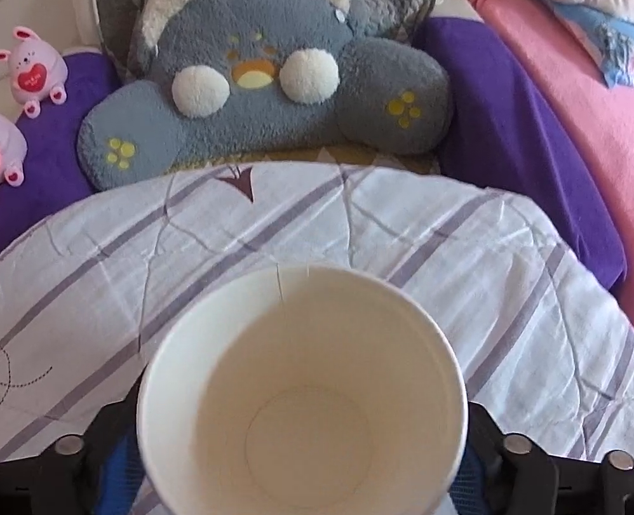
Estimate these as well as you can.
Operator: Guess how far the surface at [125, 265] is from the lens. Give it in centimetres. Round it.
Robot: From where the picture was taken, the surface at [125, 265] is about 20 cm away.
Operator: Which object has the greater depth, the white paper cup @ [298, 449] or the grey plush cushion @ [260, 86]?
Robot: Of the white paper cup @ [298, 449] and the grey plush cushion @ [260, 86], the one sitting further away is the grey plush cushion.
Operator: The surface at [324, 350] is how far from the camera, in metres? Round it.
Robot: From the viewpoint of this photo, the surface at [324, 350] is 0.11 m away.
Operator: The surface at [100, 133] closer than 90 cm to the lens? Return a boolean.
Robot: true
